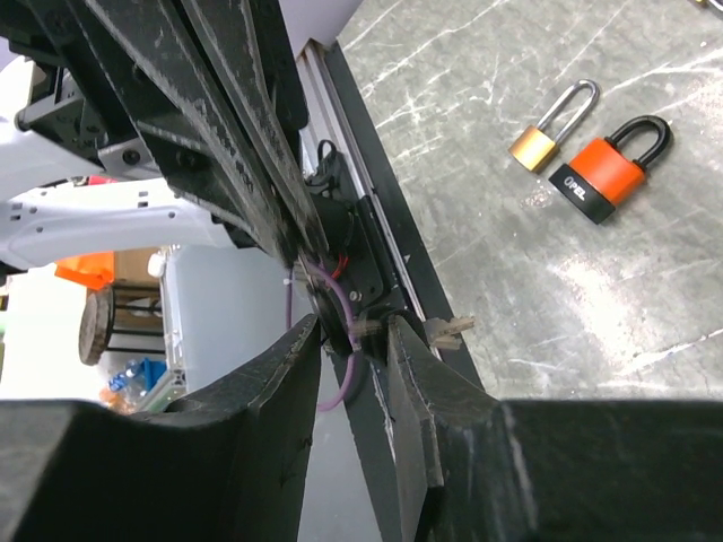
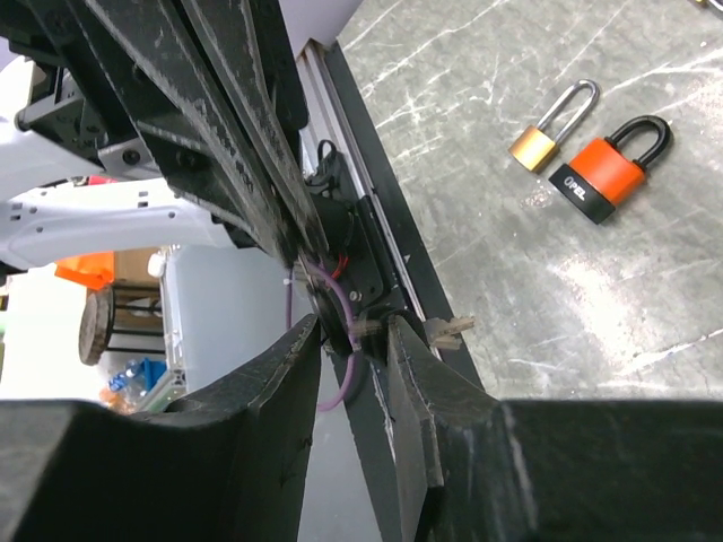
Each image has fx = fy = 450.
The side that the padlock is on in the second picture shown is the right.
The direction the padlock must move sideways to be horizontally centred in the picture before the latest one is left.
